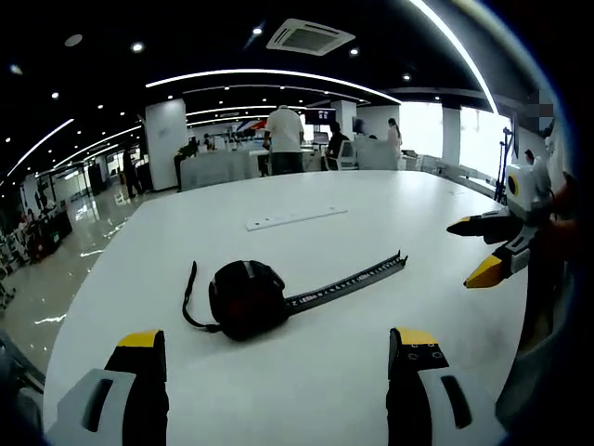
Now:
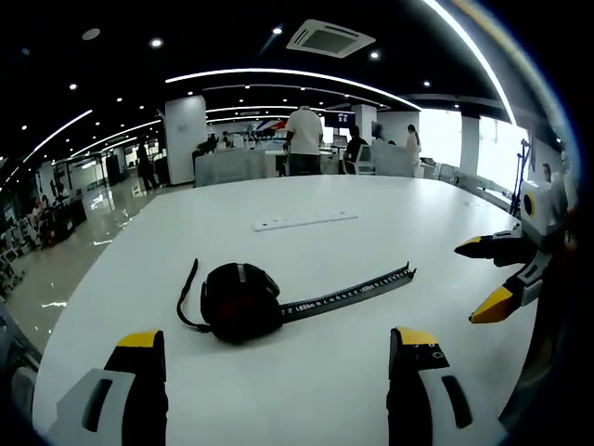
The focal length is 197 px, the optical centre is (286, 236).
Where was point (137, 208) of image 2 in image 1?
[122, 217]
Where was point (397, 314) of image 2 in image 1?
[394, 301]
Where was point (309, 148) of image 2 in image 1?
[291, 146]
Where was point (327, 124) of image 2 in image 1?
[307, 122]
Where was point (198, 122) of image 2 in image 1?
[178, 125]
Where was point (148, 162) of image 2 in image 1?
[132, 168]
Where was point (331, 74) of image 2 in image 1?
[311, 72]
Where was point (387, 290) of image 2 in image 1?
[382, 277]
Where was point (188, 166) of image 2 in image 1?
[171, 171]
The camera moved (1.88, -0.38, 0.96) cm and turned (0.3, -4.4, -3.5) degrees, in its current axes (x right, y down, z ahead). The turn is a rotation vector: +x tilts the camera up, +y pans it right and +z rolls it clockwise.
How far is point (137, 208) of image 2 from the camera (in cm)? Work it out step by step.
In image 1: (122, 217)
Lens distortion: too large to triangulate
Depth by eye ≈ 335.2 cm
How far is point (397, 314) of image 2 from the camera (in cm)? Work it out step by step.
In image 1: (394, 301)
Lens distortion: too large to triangulate
Depth by eye ≈ 22.7 cm
